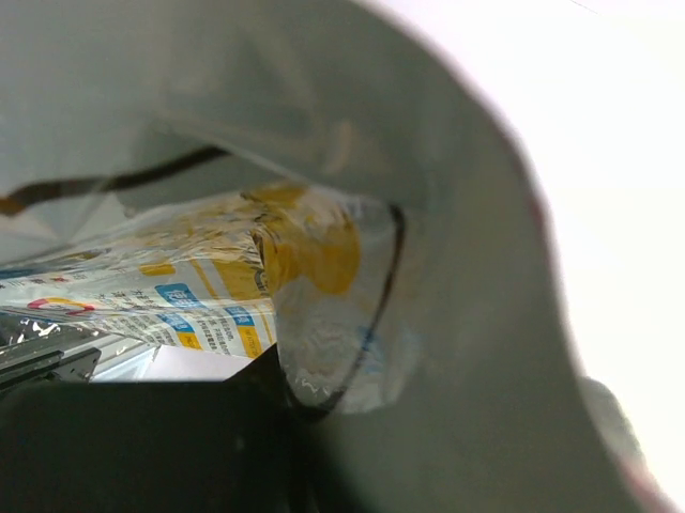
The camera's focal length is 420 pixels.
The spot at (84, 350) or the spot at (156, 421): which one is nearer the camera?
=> The spot at (156, 421)
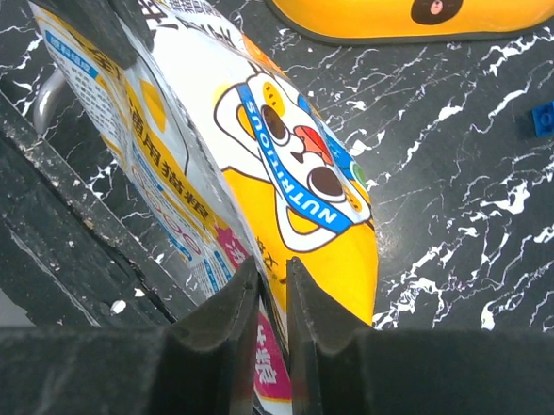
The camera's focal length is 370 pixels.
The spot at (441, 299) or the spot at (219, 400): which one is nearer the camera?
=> The spot at (219, 400)
